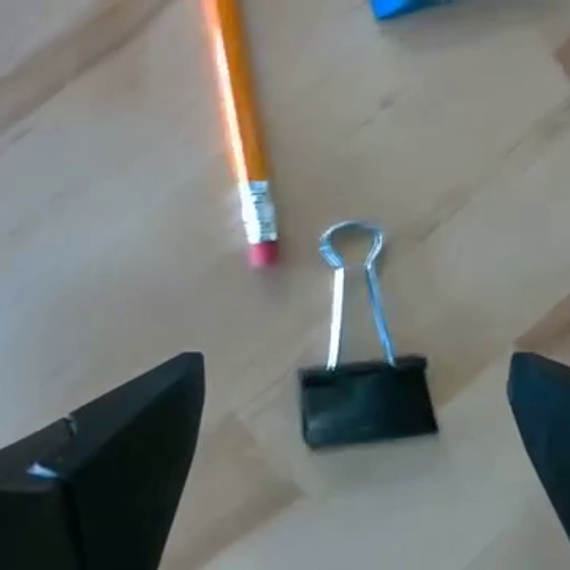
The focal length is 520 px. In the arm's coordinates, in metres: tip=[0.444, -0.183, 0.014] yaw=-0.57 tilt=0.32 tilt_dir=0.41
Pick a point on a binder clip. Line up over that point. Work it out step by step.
Binder clip: at (366, 404)
Spot straight below the gripper: (338, 349)
Error right in the picture ≈ 0.006 m
Error up in the picture ≈ -0.013 m
Picture right, in the arm's axes = (cos(yaw), sin(yaw)) = (cos(-0.57), sin(-0.57)) = (0.842, -0.540)
Picture up, in the arm's axes = (-sin(yaw), cos(yaw)) = (0.540, 0.842)
Move = error right × picture right + error up × picture up = 0.006 × (0.842, -0.540) + (-0.013) × (0.540, 0.842) = (-0.002, -0.014) m
Target = tip + move = (0.444, -0.183) + (-0.002, -0.014) = (0.442, -0.197) m
Distance to move = √((-0.002)² + (-0.014)²) = 0.014 m
Lined up before moving (within 0.02 m)? 0.014 < 0.02, so yes
